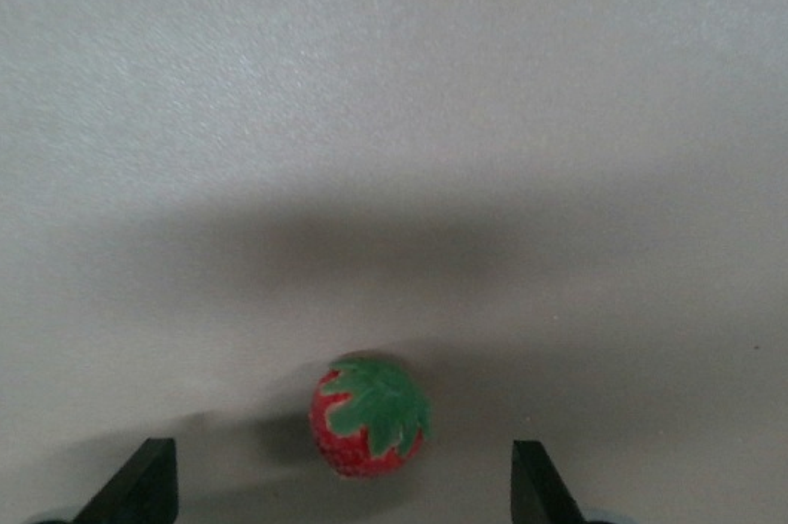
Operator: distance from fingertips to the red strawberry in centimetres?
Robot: Roughly 2.8 cm.
